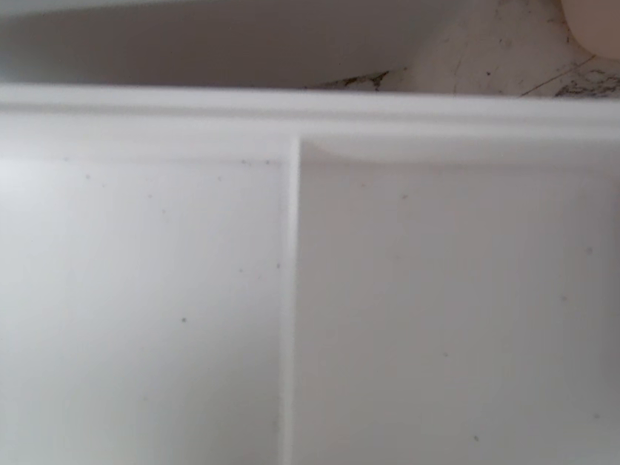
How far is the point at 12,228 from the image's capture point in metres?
0.095

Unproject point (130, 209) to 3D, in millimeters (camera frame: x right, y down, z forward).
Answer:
(-37, -4, 99)

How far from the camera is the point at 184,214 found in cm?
10.1

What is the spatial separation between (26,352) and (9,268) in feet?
0.053

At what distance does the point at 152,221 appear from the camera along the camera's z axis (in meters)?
0.100

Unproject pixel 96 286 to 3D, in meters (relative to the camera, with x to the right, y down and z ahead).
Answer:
(-0.044, 0.010, 0.099)

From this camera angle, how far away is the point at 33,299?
9.7 cm

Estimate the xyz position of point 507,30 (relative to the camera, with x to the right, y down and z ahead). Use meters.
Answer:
(0.076, -0.073, 0.204)

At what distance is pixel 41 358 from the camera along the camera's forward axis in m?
0.098

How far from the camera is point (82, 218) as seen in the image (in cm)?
9.7

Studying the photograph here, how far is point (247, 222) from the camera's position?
4.09 inches

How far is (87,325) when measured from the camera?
99mm

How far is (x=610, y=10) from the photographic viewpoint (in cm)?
20.5
